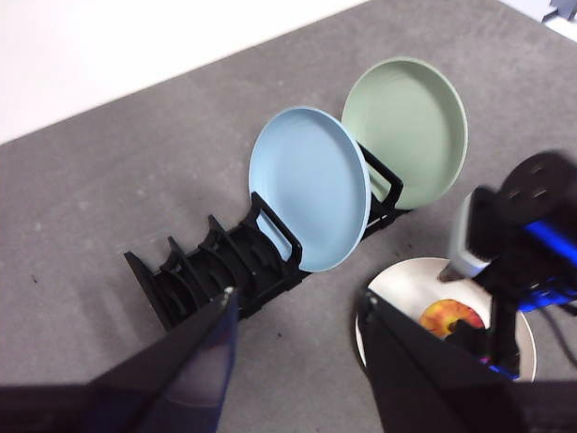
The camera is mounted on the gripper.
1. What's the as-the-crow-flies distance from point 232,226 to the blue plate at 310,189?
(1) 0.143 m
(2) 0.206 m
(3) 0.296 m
1
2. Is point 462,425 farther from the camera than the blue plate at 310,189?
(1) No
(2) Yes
1
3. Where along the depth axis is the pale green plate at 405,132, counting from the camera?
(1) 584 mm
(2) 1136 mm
1
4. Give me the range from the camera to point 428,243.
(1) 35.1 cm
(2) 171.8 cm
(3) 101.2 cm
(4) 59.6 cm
4
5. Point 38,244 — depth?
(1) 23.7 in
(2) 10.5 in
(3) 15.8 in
1
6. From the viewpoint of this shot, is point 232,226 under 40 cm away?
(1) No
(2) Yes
1
